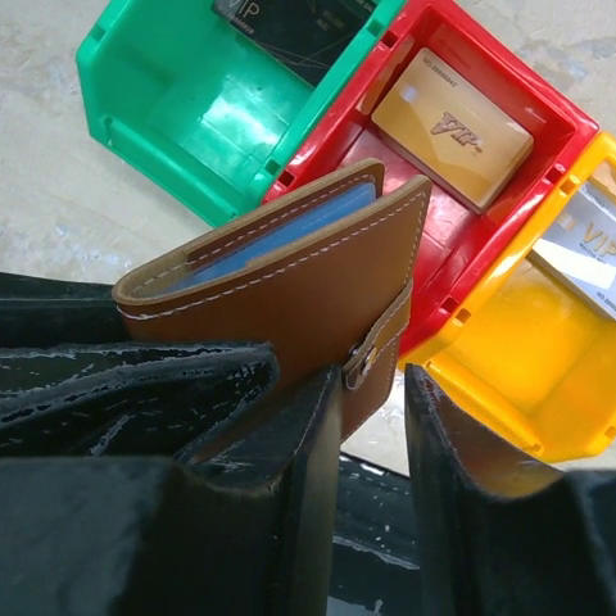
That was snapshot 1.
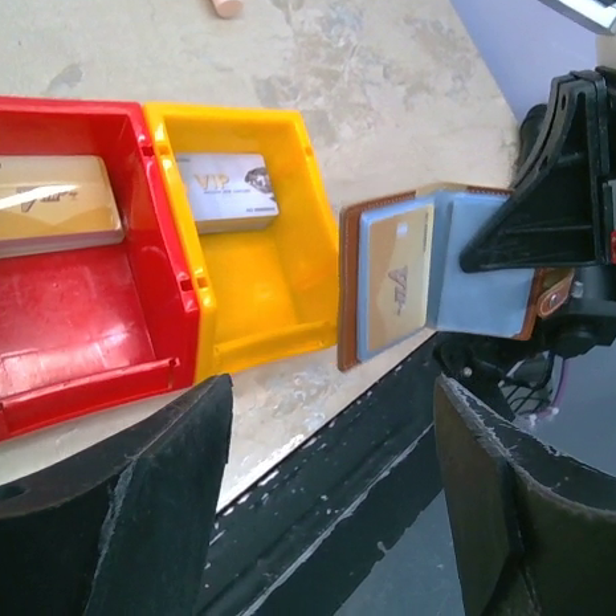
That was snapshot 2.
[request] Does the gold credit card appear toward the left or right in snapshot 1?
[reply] right
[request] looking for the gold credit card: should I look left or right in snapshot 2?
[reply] left
